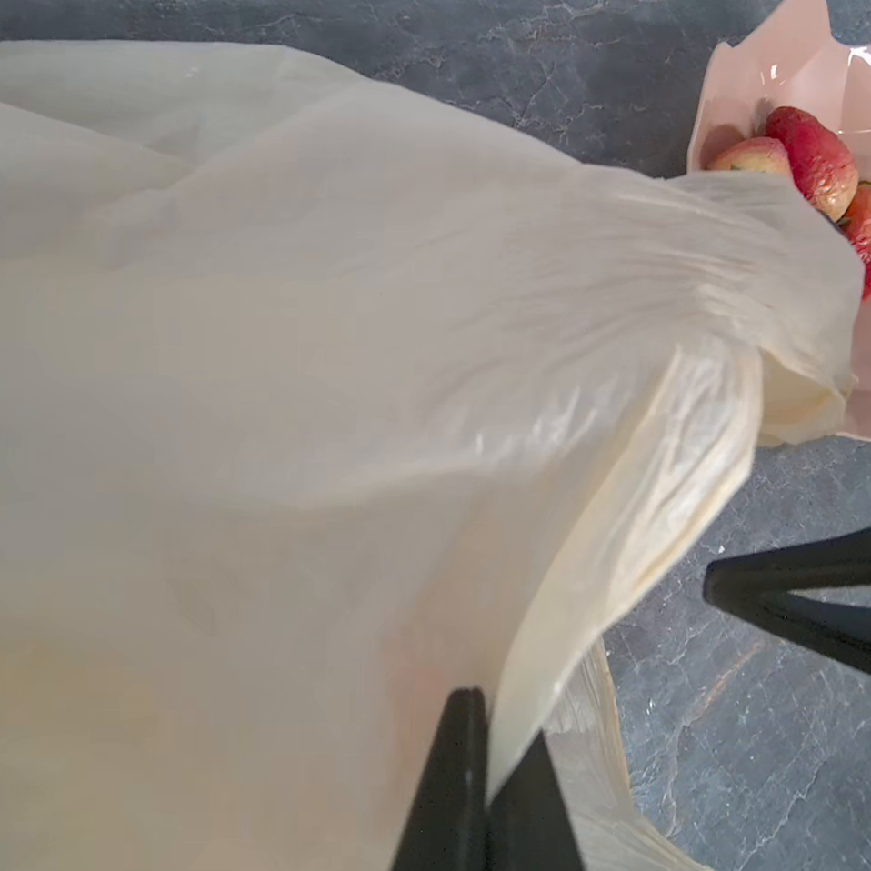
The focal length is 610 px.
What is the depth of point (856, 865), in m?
0.374
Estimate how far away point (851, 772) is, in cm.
38.1
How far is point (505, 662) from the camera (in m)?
0.091
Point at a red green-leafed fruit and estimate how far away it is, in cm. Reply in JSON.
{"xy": [821, 160], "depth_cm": 35.8}
